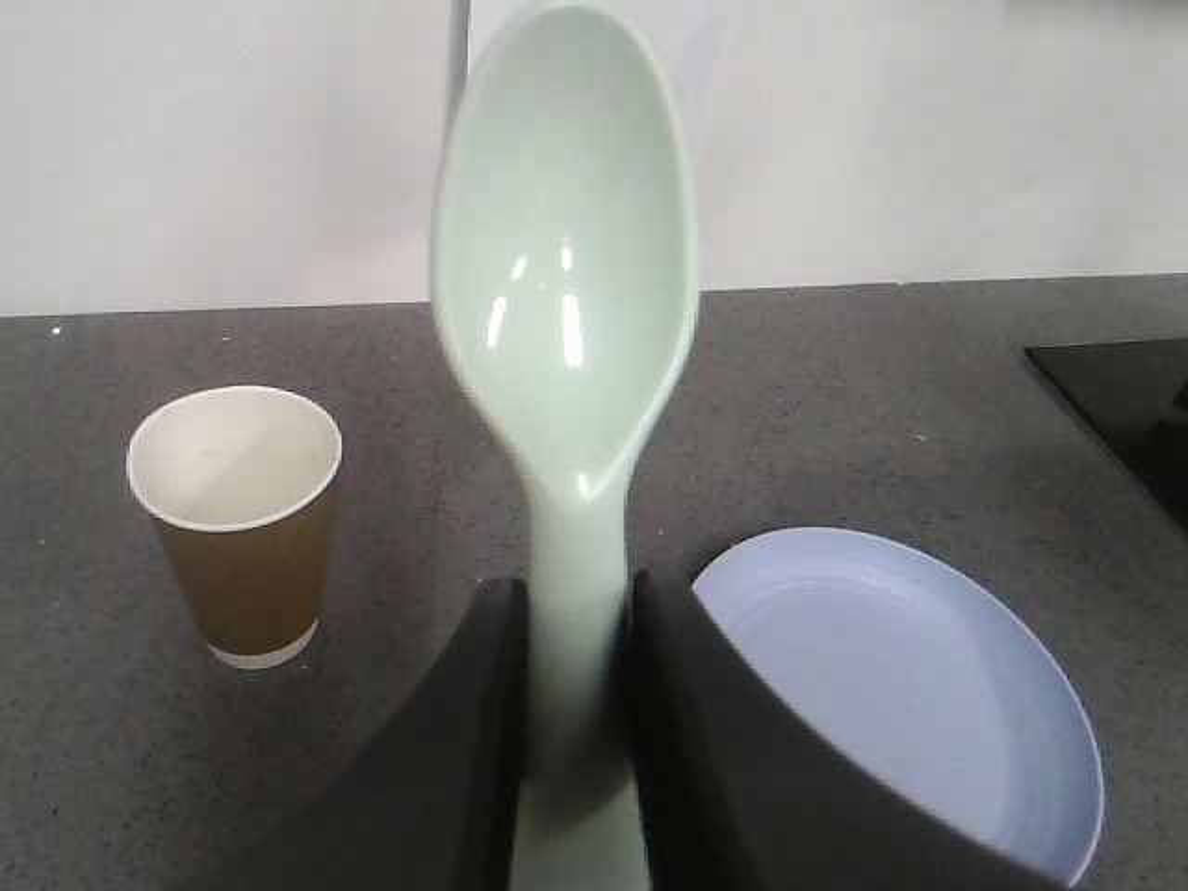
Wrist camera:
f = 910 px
Input: Which direction of camera yaw, right or left, would bring the cup closer to the middle of the image?
(A) right
(B) left
Output: B
Input: If you stood behind the camera looking the way it points, which hand would be on the side of the cup: right or left?
(A) left
(B) right
Output: A
